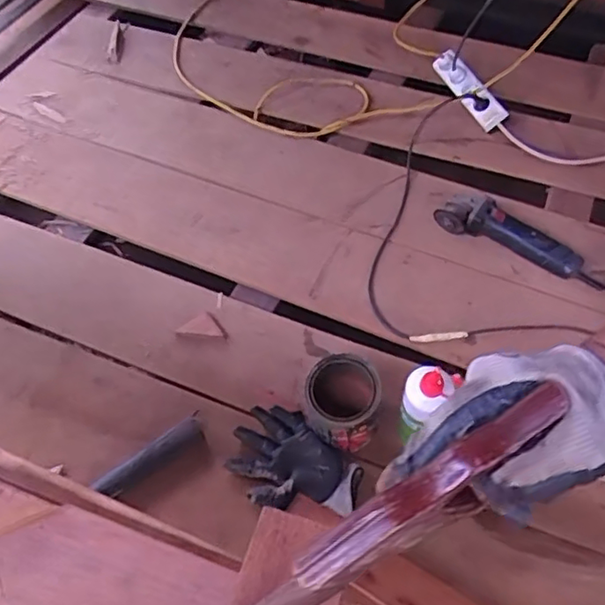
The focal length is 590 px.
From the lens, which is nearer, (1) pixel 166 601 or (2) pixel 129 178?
(1) pixel 166 601

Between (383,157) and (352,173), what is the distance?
0.088 m

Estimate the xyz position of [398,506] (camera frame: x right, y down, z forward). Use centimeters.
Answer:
(4.8, 10.0, 29.8)

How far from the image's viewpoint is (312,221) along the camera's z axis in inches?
46.26

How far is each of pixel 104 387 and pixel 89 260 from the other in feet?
0.818

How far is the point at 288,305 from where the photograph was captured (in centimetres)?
109.7

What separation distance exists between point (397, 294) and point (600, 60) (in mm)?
866

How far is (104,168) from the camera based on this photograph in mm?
1226

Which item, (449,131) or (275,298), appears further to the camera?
(449,131)

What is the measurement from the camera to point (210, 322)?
104.9 cm

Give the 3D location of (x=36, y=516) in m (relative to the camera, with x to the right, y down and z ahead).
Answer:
(-0.170, 0.136, 0.410)

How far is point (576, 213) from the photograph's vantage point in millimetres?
1154

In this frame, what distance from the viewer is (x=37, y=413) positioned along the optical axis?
39.05 inches

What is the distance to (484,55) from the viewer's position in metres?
1.315

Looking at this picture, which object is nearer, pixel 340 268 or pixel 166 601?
pixel 166 601

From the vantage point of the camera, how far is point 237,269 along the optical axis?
3.717ft

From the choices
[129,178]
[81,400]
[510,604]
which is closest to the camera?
[510,604]

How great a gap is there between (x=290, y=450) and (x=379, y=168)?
2.027 feet

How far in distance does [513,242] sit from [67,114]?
96.6 centimetres

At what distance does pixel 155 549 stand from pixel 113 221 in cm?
87.4

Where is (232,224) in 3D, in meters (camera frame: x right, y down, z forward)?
(-0.139, -0.159, 1.188)

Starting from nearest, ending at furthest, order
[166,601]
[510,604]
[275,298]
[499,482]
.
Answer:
[499,482] < [166,601] < [510,604] < [275,298]

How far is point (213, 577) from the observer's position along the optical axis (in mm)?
393
